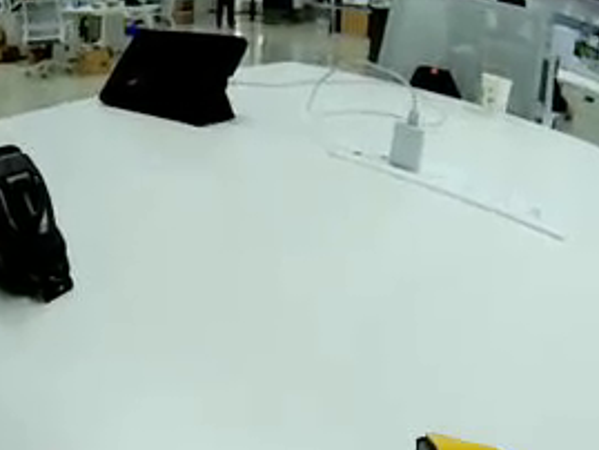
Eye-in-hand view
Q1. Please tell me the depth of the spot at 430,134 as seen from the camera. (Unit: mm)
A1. 707 millimetres

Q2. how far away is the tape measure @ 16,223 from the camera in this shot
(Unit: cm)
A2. 25.2 centimetres

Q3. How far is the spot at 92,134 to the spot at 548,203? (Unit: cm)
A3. 58.8 centimetres

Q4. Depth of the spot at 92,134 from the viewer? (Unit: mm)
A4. 555 millimetres

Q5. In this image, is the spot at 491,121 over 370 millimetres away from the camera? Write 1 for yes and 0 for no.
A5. 1

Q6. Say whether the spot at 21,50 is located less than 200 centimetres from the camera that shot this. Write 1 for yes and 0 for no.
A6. 0

